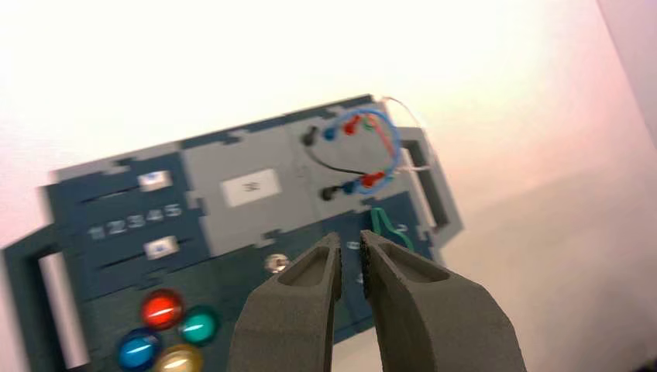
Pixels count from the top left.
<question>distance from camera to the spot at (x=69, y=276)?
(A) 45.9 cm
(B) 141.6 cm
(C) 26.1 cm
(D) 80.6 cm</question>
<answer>C</answer>
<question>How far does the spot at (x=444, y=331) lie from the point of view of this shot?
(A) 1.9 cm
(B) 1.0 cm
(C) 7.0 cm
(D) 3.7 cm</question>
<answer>C</answer>
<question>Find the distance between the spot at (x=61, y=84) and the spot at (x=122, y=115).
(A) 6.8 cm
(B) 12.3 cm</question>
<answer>A</answer>
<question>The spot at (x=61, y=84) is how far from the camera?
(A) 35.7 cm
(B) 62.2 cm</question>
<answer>A</answer>
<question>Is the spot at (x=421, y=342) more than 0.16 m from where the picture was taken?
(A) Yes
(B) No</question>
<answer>B</answer>
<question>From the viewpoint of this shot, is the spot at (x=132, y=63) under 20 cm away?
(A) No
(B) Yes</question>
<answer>A</answer>
